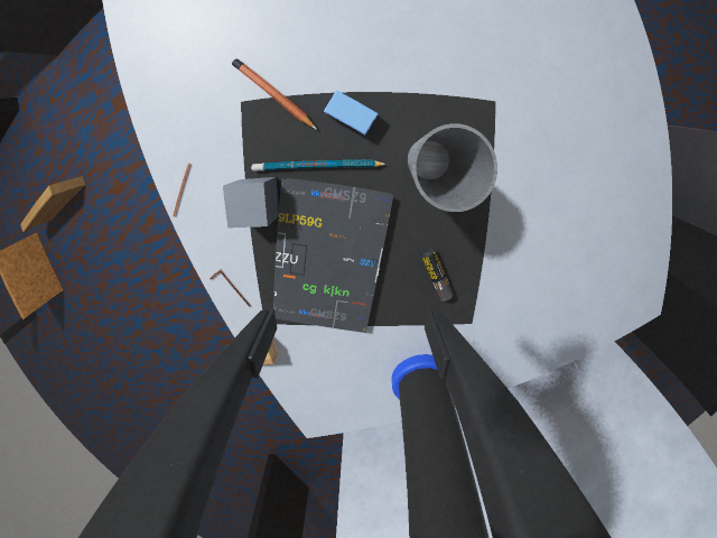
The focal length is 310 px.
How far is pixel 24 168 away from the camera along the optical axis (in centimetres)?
110.3

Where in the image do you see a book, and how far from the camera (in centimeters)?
(328,252), 35.3 centimeters

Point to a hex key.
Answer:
(230, 284)

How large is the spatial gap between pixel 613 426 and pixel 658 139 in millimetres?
551

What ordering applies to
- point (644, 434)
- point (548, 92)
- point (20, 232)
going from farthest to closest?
point (20, 232), point (644, 434), point (548, 92)

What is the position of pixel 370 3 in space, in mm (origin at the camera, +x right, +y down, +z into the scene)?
(13, -288, 248)

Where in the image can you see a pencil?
[316, 165]

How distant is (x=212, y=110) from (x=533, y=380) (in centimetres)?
83.3

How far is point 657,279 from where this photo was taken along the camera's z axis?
14.51 inches

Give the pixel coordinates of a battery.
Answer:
(437,275)

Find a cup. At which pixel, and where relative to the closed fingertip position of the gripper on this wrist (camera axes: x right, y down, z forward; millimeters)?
(454, 167), offset (104, -130, 161)

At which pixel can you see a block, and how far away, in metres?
(251, 202), 0.296 metres

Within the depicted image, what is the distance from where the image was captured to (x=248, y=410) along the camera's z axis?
1.757m

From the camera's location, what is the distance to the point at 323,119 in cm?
30.4

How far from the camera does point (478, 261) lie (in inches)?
14.37

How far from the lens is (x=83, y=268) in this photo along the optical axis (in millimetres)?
1383

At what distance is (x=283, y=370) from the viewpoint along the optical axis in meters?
0.442

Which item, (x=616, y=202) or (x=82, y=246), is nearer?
(x=616, y=202)

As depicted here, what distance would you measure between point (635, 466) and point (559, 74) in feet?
2.213

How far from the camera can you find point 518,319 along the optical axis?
39.9cm

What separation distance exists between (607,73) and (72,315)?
110.40 inches

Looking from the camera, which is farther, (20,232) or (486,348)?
(20,232)

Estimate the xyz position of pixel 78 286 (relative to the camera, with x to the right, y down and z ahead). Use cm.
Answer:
(-184.2, 11.4, 143.7)
